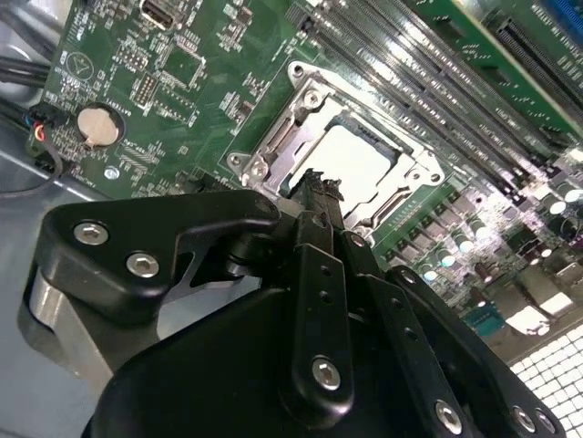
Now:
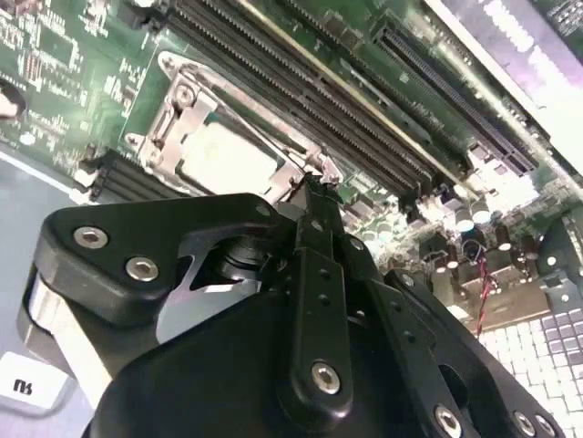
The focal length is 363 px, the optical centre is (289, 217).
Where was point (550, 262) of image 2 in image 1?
out of view
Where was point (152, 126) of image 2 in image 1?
[264, 140]
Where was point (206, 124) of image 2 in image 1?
[327, 129]
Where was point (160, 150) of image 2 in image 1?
[269, 164]
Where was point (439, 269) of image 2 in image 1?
[533, 261]
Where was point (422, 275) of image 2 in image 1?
[509, 275]
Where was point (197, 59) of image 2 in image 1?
[325, 67]
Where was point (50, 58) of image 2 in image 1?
[171, 78]
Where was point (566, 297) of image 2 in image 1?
out of view
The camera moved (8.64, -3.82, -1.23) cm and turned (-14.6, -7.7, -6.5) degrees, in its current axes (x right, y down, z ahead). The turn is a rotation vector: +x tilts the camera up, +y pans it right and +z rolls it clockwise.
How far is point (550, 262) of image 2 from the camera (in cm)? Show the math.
Same point in image 1: out of view, so can't triangulate
Depth by eye ≈ 18.5 cm
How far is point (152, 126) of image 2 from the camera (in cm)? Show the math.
Same point in image 1: (264, 140)
Lens distortion: small
Corrected for the turn = (264, 140) rotated by (14.6, 7.7, 6.5) degrees = (328, 36)
Parallax in x = 328 − 152 = 176 px
Pixels from centre = 328 − 289 = 39 px
Depth = (focal length × move right − pixels from centre × move ahead) ÷ parallax = (363 × 8.64 − 39 × (-1.23)) ÷ 176 = (3136.32 − (-47.97)) ÷ 176 = 3184.29 ÷ 176 = 18.1 cm
